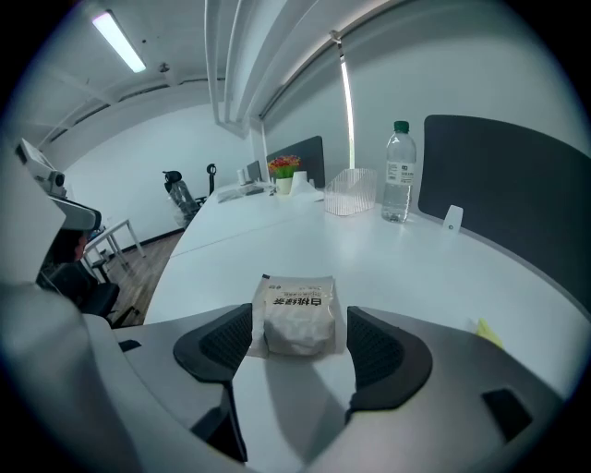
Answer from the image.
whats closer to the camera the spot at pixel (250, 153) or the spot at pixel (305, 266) the spot at pixel (305, 266)
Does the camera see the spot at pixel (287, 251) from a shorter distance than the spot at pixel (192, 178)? yes
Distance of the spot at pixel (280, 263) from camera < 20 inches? yes
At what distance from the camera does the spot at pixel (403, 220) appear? 10.6 inches
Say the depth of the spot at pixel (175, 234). 98.9 inches
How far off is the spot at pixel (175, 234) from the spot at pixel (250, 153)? 91.7 inches
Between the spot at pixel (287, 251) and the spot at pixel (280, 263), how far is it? 1.2 inches
